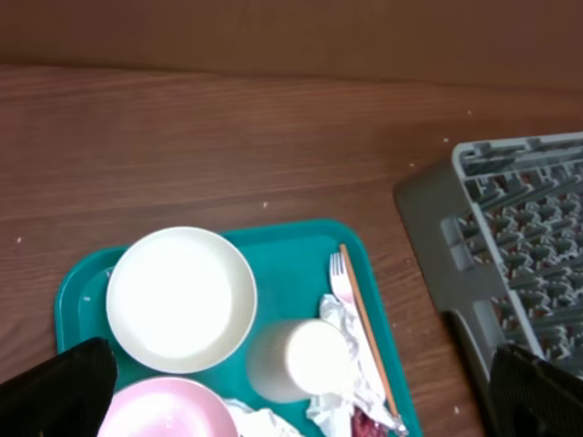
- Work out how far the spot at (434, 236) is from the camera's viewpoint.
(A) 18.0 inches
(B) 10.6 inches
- A
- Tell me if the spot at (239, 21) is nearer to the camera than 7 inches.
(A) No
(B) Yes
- A
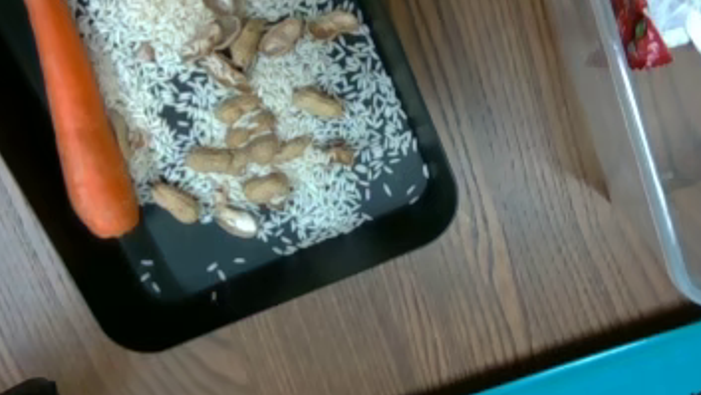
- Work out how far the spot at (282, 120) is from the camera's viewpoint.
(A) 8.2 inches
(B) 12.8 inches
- B
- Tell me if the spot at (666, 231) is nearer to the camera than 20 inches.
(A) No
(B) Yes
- B
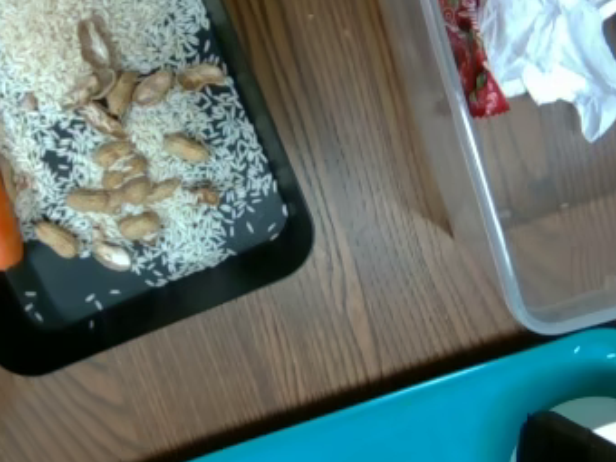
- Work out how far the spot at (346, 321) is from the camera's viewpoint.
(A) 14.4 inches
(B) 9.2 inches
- A
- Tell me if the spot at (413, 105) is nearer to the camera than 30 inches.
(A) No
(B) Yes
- B
